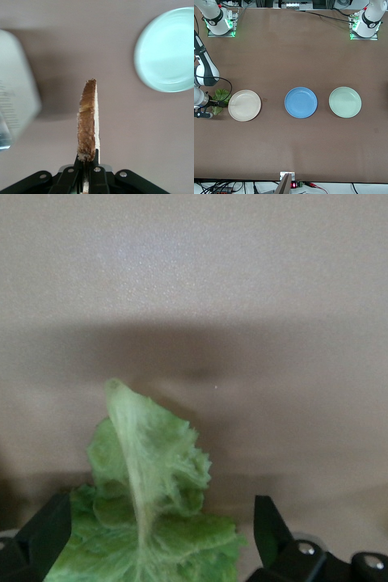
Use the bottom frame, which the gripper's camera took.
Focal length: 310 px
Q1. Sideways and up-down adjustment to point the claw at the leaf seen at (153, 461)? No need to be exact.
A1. Left 0 centimetres, up 3 centimetres.

